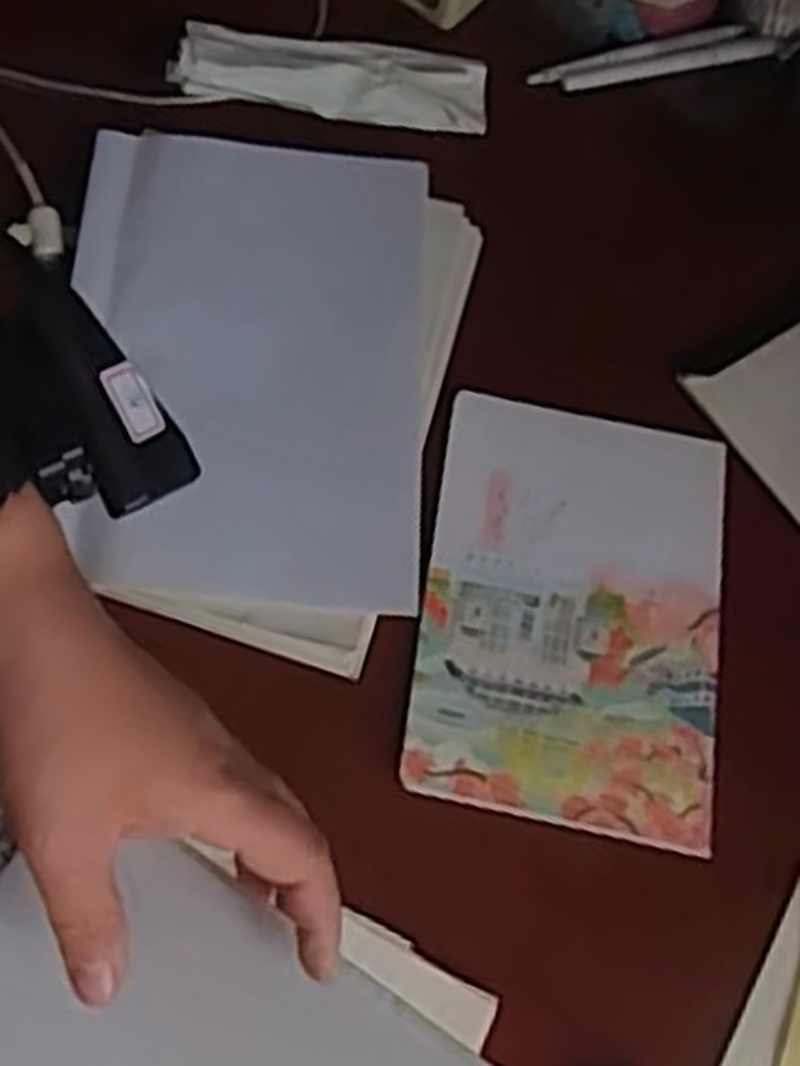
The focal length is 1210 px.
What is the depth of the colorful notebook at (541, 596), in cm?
58.5
